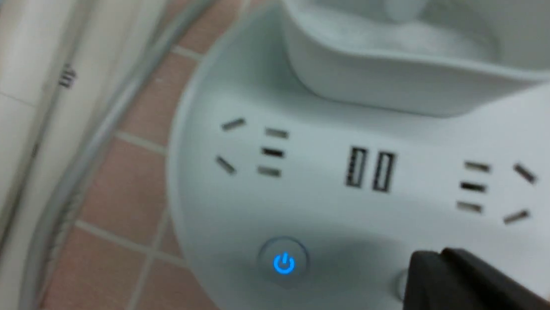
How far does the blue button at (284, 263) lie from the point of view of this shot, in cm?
Roughly 14.1 centimetres.
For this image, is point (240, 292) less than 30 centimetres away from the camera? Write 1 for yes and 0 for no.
1
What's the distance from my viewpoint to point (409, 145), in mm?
Looks like 140 millimetres.
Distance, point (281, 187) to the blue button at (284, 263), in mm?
24 millimetres or so.
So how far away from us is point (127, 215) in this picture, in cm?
About 17.7 centimetres from the camera.
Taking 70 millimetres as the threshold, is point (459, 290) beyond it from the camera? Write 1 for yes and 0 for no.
1
